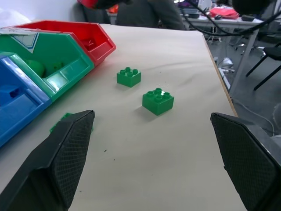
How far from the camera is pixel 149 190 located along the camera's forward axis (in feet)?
0.478

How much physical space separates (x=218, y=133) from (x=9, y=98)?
0.199 metres

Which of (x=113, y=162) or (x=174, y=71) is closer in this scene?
(x=113, y=162)

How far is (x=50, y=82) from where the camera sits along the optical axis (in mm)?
218

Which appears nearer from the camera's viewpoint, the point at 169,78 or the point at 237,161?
the point at 237,161

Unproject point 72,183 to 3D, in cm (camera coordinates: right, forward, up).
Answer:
(-2.8, 7.1, -3.2)

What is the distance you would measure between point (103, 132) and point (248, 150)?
164 millimetres

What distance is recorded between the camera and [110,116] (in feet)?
0.764

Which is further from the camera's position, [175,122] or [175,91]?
[175,91]

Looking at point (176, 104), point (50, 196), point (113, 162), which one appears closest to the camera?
point (50, 196)

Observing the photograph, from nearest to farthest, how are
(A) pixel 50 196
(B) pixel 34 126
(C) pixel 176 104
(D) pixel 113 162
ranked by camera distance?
1. (A) pixel 50 196
2. (D) pixel 113 162
3. (B) pixel 34 126
4. (C) pixel 176 104

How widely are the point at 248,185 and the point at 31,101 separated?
200mm

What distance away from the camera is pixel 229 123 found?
0.082 m

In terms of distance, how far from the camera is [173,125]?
22.0 centimetres

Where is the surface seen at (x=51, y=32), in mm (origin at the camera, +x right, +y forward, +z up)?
(-150, 291, 125)

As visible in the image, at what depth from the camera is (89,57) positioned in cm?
30.5

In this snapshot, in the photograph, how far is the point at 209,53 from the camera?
470mm

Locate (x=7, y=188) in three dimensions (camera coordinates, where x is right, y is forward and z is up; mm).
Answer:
(-40, 52, -25)

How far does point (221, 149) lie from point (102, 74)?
11.34 inches

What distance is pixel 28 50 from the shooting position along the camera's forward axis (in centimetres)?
30.6

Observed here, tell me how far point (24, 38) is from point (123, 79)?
19.0 centimetres

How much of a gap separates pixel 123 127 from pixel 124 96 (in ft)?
0.247

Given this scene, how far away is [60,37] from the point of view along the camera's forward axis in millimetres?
285
